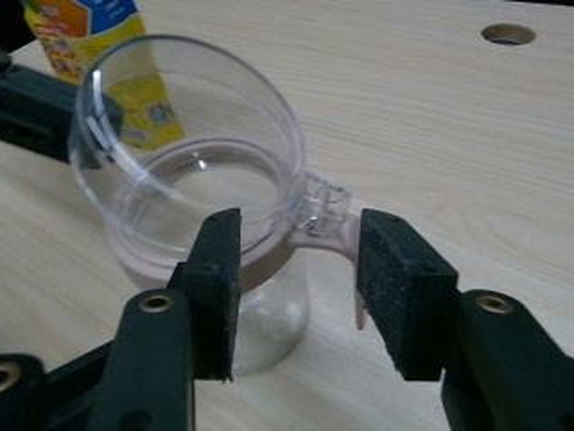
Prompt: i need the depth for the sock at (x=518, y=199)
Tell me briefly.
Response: This photo doesn't show any sock.

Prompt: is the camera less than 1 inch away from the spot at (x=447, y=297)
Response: No.

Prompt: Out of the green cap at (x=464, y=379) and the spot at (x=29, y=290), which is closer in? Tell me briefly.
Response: The camera can't see the green cap from here.

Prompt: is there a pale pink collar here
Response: Yes.

